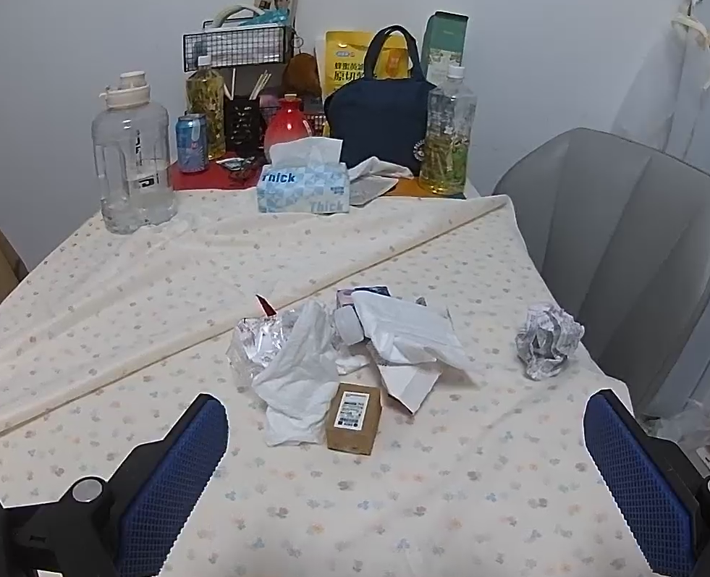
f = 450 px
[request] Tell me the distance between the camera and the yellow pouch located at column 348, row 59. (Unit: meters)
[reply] 0.887
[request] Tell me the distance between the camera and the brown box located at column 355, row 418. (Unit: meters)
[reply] 0.301
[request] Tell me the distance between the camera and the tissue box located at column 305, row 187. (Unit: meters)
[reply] 0.630
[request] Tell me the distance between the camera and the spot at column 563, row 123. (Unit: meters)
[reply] 1.100
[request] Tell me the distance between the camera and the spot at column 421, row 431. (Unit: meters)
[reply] 0.326
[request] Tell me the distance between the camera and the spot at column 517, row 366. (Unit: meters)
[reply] 0.390
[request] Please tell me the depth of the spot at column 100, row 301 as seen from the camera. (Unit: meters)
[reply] 0.430
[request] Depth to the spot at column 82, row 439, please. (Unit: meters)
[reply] 0.291
